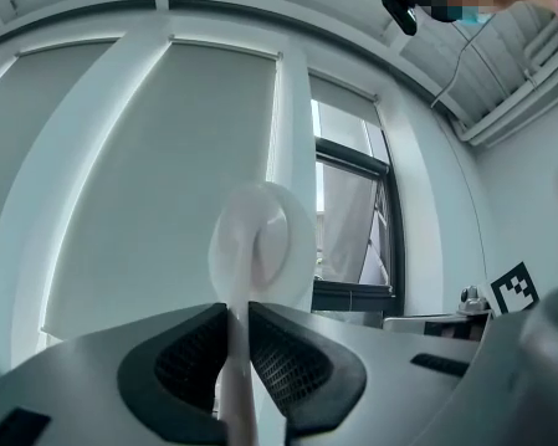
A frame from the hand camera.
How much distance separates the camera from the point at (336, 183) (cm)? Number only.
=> 124.1
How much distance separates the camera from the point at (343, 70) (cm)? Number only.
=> 117.3
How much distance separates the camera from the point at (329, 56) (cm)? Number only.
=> 107.9
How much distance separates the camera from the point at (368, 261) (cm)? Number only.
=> 122.4
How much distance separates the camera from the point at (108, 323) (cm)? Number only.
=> 44.8
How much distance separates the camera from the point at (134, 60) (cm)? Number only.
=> 59.5
